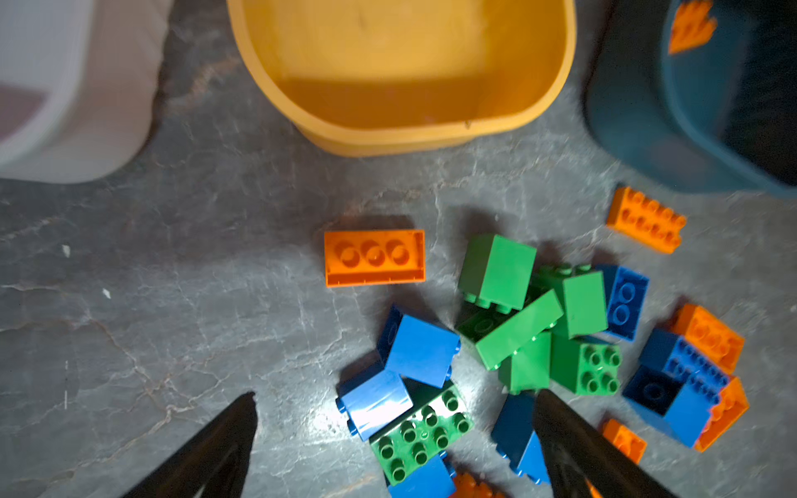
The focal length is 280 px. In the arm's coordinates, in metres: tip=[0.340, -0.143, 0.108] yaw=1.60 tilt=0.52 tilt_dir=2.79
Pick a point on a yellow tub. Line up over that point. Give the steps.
Yellow tub: at (388, 76)
Going straight down, the gripper lands at: (362, 330)
Offset right in the image ~ 0.017 m
Offset up in the image ~ 0.159 m
Image right, in the arm's axes = (cos(yaw), sin(yaw)) = (cos(1.60), sin(1.60)) = (-0.029, 1.000)
Image up, in the arm's axes = (-sin(yaw), cos(yaw)) = (-1.000, -0.029)
Move = offset right * image right + offset up * image up = 0.017 * (-0.029, 1.000) + 0.159 * (-1.000, -0.029) = (-0.159, 0.012) m
Target = tip + move = (0.340, -0.143) + (-0.159, 0.012) = (0.181, -0.131) m
Distance to move = sqrt((-0.159)**2 + 0.012**2) = 0.159 m
Already lined up (within 0.02 m)? 0.159 >= 0.02, so no
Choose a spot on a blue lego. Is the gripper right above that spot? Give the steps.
Blue lego: at (416, 346)
Going straight down, the gripper lands at: (362, 330)
Offset right in the image ~ 0.029 m
Offset up in the image ~ -0.003 m
Image right, in the arm's axes = (cos(yaw), sin(yaw)) = (cos(1.60), sin(1.60)) = (-0.029, 1.000)
Image up, in the arm's axes = (-sin(yaw), cos(yaw)) = (-1.000, -0.029)
Move = offset right * image right + offset up * image up = 0.029 * (-0.029, 1.000) + (-0.003) * (-1.000, -0.029) = (0.002, 0.029) m
Target = tip + move = (0.340, -0.143) + (0.002, 0.029) = (0.342, -0.114) m
Distance to move = sqrt(0.002**2 + 0.029**2) = 0.029 m
Lined up (within 0.02 m)? 0.029 >= 0.02, so no
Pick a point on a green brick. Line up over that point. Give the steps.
Green brick: at (499, 260)
Going straight down, the gripper lands at: (362, 330)
Offset right in the image ~ 0.083 m
Offset up in the image ~ 0.045 m
Image right, in the arm's axes = (cos(yaw), sin(yaw)) = (cos(1.60), sin(1.60)) = (-0.029, 1.000)
Image up, in the arm's axes = (-sin(yaw), cos(yaw)) = (-1.000, -0.029)
Move = offset right * image right + offset up * image up = 0.083 * (-0.029, 1.000) + 0.045 * (-1.000, -0.029) = (-0.047, 0.082) m
Target = tip + move = (0.340, -0.143) + (-0.047, 0.082) = (0.293, -0.061) m
Distance to move = sqrt((-0.047)**2 + 0.082**2) = 0.095 m
Already lined up (within 0.02 m)? 0.095 >= 0.02, so no
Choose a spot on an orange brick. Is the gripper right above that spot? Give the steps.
Orange brick: at (640, 218)
Going straight down, the gripper lands at: (362, 330)
Offset right in the image ~ 0.223 m
Offset up in the image ~ 0.075 m
Image right, in the arm's axes = (cos(yaw), sin(yaw)) = (cos(1.60), sin(1.60)) = (-0.029, 1.000)
Image up, in the arm's axes = (-sin(yaw), cos(yaw)) = (-1.000, -0.029)
Move = offset right * image right + offset up * image up = 0.223 * (-0.029, 1.000) + 0.075 * (-1.000, -0.029) = (-0.081, 0.221) m
Target = tip + move = (0.340, -0.143) + (-0.081, 0.221) = (0.259, 0.078) m
Distance to move = sqrt((-0.081)**2 + 0.221**2) = 0.235 m
Lined up (within 0.02 m)? 0.235 >= 0.02, so no
